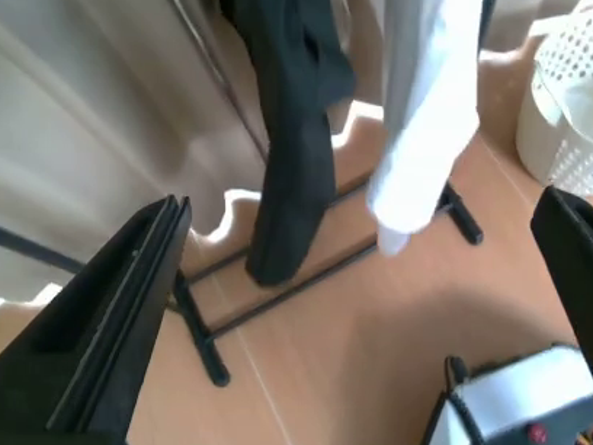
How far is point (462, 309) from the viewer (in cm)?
118.0

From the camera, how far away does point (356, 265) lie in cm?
128.7

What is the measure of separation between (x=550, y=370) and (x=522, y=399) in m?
0.078

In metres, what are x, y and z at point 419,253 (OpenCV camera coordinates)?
(0.335, 0.086, 1.263)

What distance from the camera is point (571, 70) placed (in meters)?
1.168

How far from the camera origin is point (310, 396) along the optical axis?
46.86 inches

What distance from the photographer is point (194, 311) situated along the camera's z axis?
4.308 feet

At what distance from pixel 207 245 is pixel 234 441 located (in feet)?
1.741

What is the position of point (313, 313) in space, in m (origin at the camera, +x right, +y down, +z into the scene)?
(0.047, 0.246, 1.270)

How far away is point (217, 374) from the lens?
124.6 cm

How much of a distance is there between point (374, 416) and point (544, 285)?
53.9 cm

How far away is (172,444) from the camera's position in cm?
121.5

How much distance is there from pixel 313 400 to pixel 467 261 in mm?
541

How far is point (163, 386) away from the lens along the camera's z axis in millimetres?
1281

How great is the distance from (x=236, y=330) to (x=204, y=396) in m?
0.186

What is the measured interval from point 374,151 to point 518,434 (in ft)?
2.665

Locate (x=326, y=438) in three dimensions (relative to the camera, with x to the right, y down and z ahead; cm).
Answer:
(7.4, 53.0, 113.9)

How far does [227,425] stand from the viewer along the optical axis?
47.47 inches
